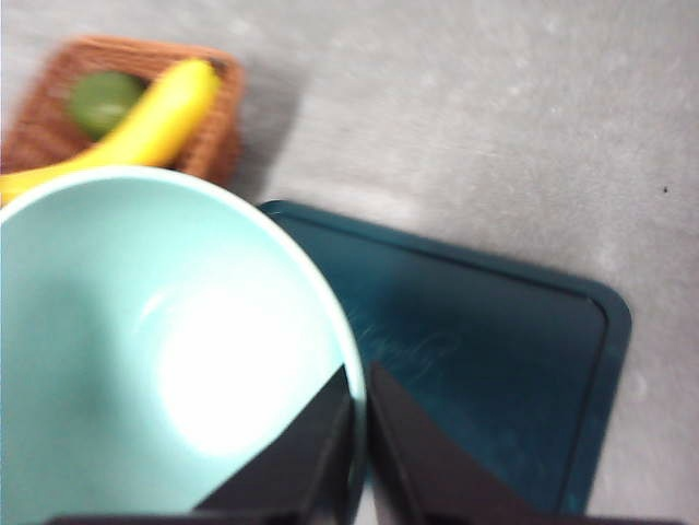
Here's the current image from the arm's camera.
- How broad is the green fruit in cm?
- 5.5 cm
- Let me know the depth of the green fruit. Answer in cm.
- 37.9 cm
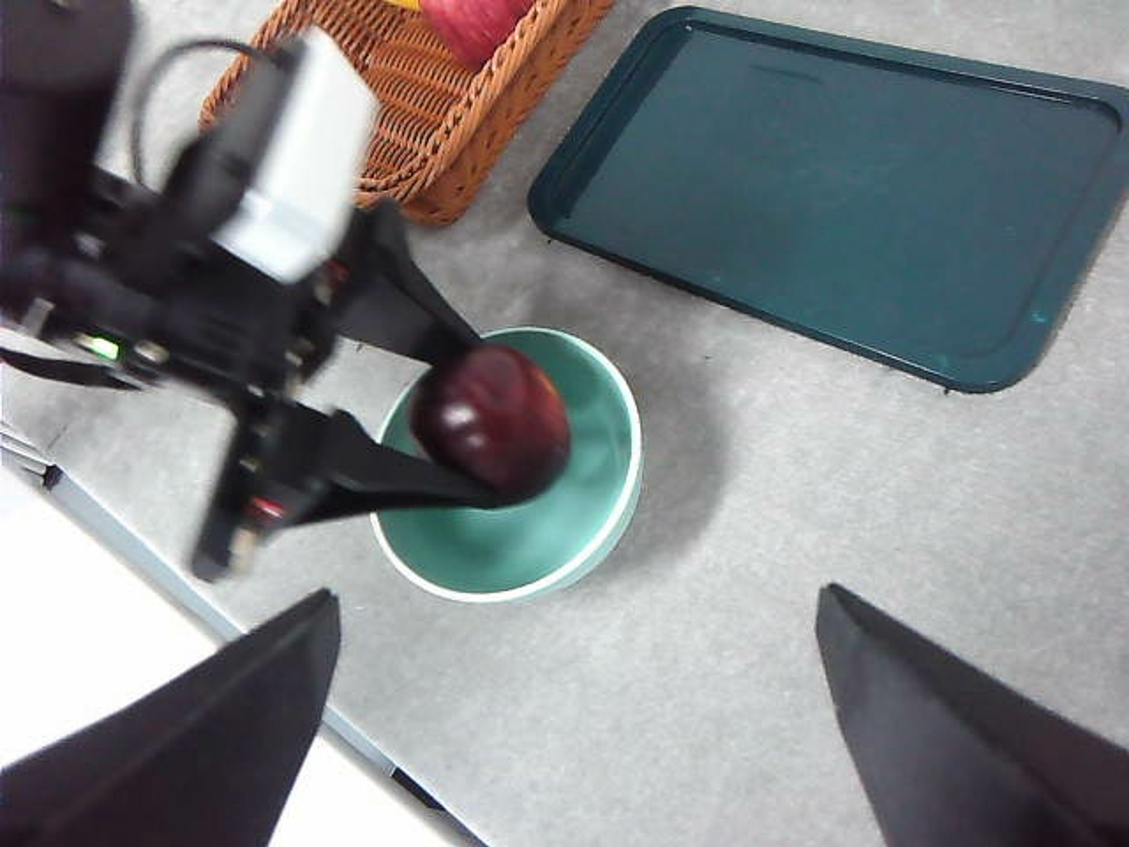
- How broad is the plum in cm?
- 6.2 cm
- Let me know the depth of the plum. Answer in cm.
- 28.7 cm
